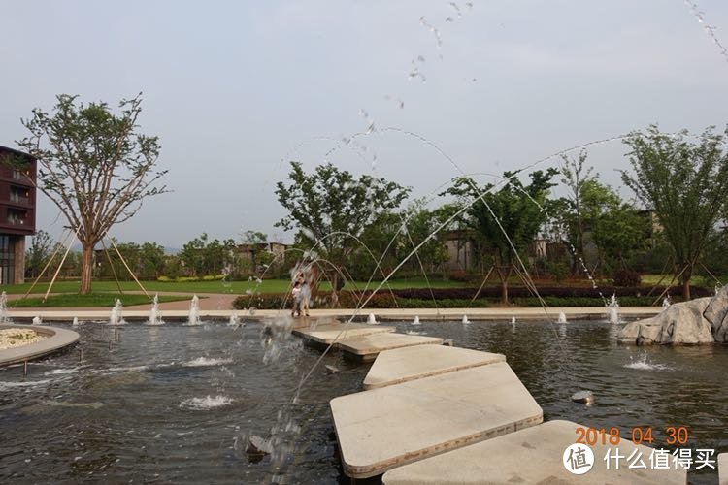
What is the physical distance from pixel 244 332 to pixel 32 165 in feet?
196

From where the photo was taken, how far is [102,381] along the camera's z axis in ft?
29.2

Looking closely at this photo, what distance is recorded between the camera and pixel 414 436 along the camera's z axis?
16.3 ft

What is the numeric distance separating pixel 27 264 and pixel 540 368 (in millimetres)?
77810

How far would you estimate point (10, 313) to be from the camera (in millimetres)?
22297

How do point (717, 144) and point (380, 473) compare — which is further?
point (717, 144)

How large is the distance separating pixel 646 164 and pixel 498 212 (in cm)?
886

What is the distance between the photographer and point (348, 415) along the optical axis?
581 centimetres

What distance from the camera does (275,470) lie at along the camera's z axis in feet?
16.3

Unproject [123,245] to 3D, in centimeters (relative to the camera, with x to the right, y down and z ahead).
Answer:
(-3498, 49, 6981)

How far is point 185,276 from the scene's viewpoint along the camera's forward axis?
65.6 m

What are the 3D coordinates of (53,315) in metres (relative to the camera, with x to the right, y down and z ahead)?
(-13.55, 3.20, 20.95)

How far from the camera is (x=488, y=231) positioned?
1073 inches

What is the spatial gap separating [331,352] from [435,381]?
5.07 metres

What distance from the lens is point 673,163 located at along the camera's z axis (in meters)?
26.5

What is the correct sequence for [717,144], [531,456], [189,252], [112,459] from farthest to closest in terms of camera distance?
[189,252] → [717,144] → [112,459] → [531,456]

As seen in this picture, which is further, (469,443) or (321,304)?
(321,304)

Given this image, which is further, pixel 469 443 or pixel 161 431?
pixel 161 431

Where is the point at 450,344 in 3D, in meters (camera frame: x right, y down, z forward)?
(2.20, 2.60, 12.16)

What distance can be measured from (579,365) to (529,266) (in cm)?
3378

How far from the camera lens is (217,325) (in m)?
18.7

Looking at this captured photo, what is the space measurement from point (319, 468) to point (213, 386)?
4.21 metres

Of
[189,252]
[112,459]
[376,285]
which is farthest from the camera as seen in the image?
[189,252]
